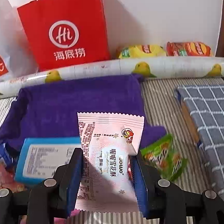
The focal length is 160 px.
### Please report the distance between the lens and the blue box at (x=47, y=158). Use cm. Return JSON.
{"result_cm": 23.7}

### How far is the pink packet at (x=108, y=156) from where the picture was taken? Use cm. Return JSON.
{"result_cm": 10.2}

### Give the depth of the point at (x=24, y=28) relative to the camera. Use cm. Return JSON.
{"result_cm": 34.9}

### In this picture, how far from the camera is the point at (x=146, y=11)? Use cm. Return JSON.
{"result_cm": 44.7}

